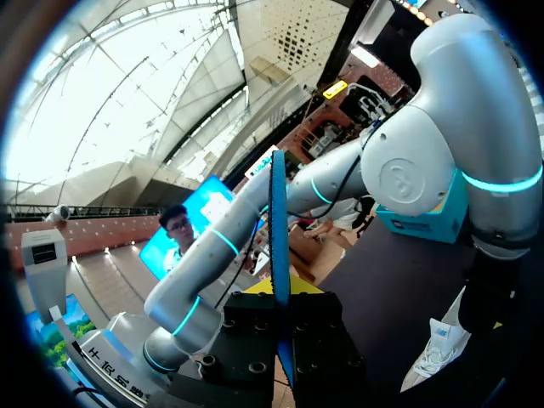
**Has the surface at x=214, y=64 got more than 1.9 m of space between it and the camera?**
yes

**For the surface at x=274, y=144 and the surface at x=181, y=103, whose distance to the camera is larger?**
the surface at x=274, y=144

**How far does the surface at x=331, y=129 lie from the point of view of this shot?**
6.15 m

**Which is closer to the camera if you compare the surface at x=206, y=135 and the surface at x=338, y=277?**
the surface at x=338, y=277

